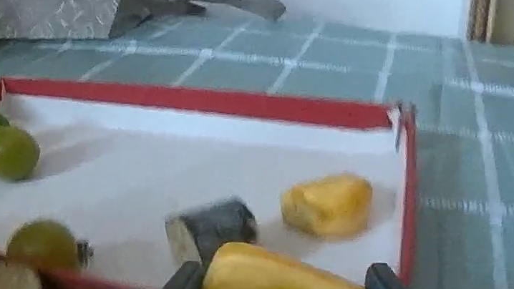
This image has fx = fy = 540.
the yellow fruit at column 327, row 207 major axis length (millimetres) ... 47
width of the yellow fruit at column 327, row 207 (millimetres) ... 31
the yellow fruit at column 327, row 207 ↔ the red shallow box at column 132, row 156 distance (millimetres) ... 148
